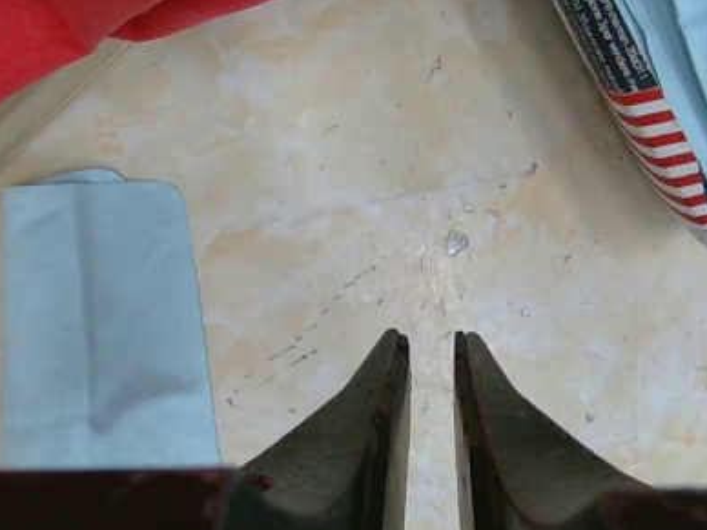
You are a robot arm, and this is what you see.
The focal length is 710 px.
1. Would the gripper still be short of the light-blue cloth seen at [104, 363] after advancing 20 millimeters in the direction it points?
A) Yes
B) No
A) Yes
